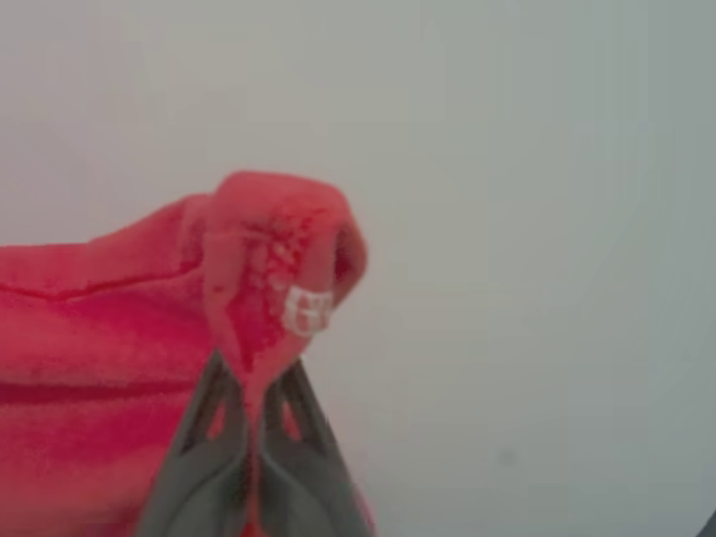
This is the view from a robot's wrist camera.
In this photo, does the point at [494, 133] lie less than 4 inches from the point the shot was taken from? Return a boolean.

False

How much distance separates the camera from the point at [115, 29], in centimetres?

Looks like 21.1 centimetres.

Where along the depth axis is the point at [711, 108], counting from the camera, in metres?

It's roughly 0.220 metres from the lens.

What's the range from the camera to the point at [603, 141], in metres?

About 0.228 metres.

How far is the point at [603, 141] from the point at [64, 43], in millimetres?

Approximately 197 millimetres.

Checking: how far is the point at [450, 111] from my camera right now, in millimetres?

About 224 millimetres from the camera.

